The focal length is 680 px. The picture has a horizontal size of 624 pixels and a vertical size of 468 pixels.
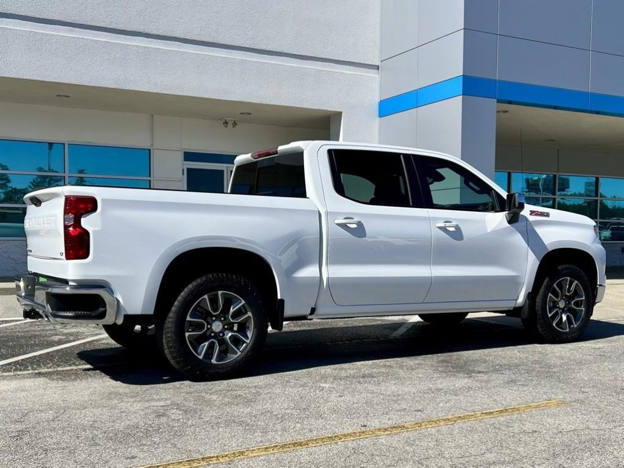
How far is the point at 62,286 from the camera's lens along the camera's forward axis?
5062 millimetres

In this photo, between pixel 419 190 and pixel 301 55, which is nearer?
pixel 419 190

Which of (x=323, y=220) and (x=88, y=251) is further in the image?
(x=323, y=220)

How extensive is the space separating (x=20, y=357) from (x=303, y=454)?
3.96 metres

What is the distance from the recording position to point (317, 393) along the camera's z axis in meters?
5.24

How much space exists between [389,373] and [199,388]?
170 cm

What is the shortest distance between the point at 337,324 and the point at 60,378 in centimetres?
423

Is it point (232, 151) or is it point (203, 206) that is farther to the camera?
point (232, 151)

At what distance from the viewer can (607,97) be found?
49.5 feet

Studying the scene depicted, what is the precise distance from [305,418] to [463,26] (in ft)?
34.5

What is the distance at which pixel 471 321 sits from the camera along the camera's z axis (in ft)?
31.6

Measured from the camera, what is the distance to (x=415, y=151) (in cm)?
680

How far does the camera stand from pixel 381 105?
52.2 feet

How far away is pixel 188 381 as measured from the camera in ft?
18.4

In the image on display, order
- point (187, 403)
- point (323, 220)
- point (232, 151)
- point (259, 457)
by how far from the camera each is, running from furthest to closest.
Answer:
point (232, 151) → point (323, 220) → point (187, 403) → point (259, 457)

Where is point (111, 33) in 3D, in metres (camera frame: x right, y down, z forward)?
(-3.95, -3.94, 13.39)

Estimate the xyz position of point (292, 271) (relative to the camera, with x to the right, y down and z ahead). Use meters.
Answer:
(-0.17, 0.33, 5.87)

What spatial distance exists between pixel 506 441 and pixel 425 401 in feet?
3.19

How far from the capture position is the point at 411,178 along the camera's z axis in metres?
6.67

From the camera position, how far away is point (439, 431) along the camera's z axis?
4297 millimetres

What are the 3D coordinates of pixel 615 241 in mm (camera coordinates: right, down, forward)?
(10595, 256, 23766)

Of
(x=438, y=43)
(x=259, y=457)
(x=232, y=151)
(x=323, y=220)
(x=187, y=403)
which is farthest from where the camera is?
(x=232, y=151)

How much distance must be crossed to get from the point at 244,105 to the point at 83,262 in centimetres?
1039
